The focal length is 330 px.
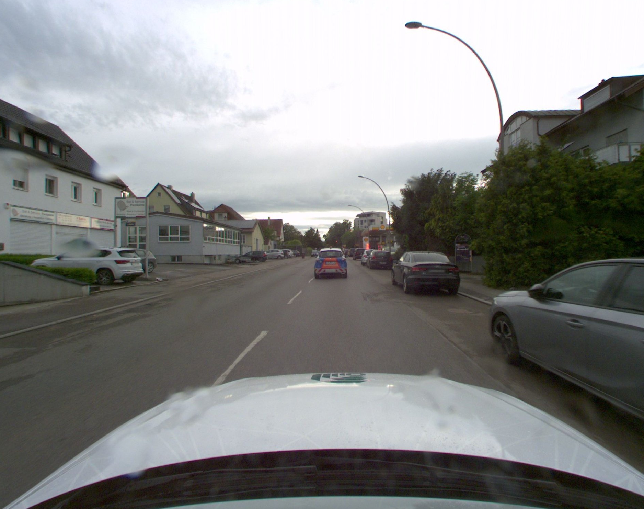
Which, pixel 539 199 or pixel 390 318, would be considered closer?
pixel 390 318

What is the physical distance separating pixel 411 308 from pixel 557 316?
4845 mm

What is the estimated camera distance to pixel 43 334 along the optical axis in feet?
22.8

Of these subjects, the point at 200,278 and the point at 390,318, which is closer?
the point at 390,318

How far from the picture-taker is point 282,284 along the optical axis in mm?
15088

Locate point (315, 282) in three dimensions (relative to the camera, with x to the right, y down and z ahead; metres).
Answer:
(-0.23, 1.23, 14.85)

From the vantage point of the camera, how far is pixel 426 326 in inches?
242

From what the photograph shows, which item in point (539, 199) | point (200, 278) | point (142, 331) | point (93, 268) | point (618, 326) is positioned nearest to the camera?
point (618, 326)

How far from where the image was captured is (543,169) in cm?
1072

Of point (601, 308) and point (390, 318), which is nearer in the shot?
point (601, 308)

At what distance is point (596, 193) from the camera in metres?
10.9

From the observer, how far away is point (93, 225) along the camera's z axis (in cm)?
2631

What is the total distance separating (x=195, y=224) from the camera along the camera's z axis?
3417 centimetres

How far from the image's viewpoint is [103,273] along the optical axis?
561 inches

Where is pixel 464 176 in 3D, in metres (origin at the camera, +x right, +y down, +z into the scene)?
(8.06, -4.35, 18.32)

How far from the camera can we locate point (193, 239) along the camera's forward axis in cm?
3423

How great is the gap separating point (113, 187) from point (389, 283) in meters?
26.0

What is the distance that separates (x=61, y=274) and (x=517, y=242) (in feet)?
51.4

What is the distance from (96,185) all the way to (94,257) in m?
15.7

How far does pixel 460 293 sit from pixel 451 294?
0.44 m

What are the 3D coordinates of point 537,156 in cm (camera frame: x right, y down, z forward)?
(712, -317, 1063)

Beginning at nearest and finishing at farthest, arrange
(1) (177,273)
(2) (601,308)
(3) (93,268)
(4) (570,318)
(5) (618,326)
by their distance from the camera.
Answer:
(5) (618,326) < (2) (601,308) < (4) (570,318) < (3) (93,268) < (1) (177,273)

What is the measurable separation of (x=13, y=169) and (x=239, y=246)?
2833 cm
